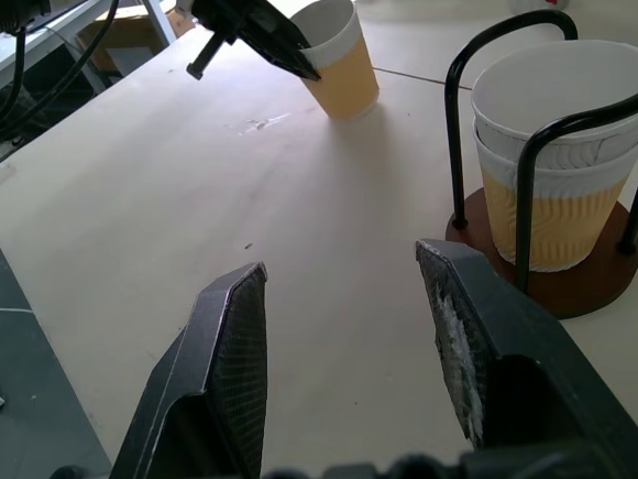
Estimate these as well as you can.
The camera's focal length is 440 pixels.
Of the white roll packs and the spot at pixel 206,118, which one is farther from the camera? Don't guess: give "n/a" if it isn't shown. n/a
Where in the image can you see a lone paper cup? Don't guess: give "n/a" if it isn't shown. 338,56
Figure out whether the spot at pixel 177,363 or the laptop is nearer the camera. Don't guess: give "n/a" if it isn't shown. n/a
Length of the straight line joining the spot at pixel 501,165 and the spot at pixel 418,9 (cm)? roughly 37.7cm
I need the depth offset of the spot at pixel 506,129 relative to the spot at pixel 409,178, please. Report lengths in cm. roughly -15.4cm
